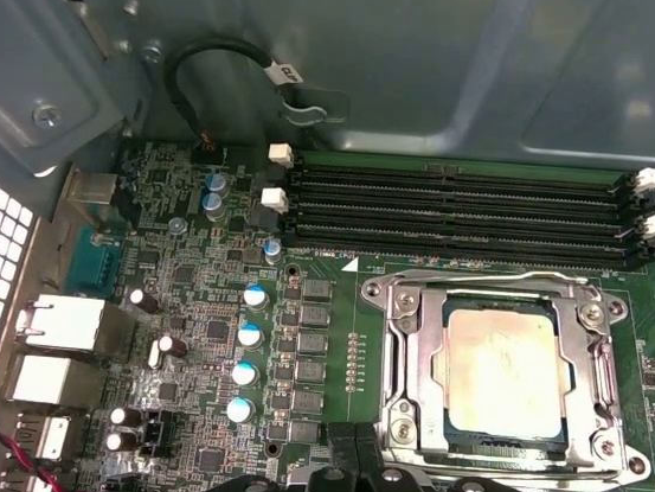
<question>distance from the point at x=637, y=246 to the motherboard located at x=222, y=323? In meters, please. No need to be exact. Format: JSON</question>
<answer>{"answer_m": 0.16}</answer>
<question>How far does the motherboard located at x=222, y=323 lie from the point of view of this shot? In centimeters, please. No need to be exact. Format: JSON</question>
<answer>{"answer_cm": 18}</answer>
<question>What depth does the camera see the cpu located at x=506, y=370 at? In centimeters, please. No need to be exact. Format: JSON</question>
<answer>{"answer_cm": 16}</answer>
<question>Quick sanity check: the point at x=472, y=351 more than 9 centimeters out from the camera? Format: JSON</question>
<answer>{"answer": true}</answer>
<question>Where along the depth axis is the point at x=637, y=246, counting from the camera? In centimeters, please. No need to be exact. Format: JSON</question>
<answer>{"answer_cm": 18}</answer>
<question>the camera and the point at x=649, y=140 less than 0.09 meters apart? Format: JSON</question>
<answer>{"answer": false}</answer>
